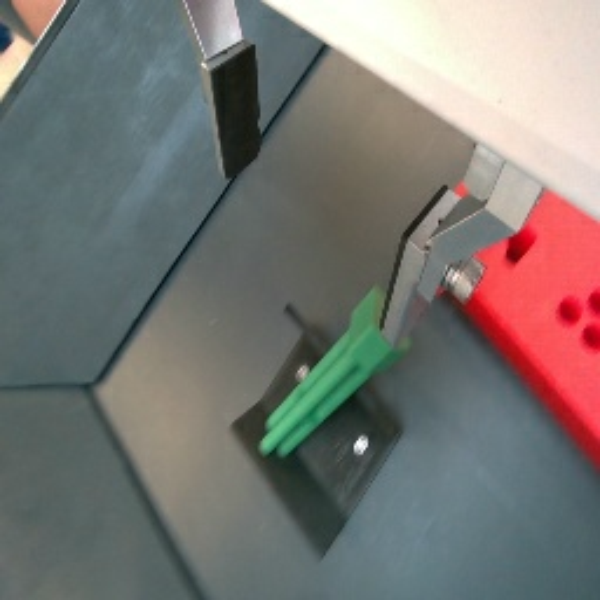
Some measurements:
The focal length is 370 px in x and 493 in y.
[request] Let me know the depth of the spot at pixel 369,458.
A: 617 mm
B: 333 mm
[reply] B
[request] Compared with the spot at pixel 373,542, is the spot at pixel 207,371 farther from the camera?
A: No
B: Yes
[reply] B
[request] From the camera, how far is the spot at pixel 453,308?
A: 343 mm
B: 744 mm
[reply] A
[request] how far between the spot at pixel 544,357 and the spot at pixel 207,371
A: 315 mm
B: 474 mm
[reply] A
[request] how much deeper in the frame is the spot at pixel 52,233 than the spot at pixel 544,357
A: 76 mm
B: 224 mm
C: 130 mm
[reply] C
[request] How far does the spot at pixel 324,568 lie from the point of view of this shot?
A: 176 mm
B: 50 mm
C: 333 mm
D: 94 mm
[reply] C
